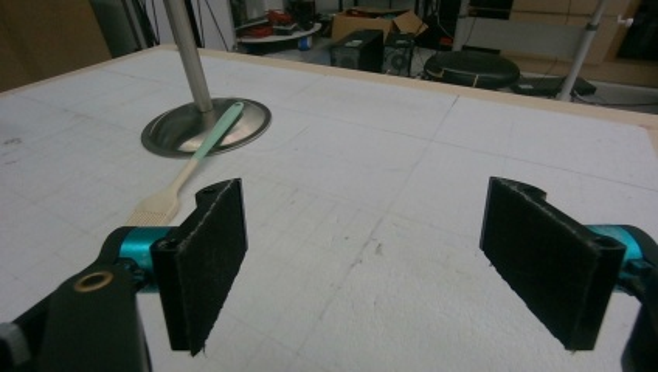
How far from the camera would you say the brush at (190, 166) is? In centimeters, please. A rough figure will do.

32

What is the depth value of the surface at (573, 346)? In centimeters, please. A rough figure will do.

7

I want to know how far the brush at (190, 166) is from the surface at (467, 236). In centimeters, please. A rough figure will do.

25

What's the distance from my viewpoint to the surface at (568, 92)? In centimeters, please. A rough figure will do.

159

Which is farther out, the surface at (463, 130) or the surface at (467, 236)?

surface at (463, 130)

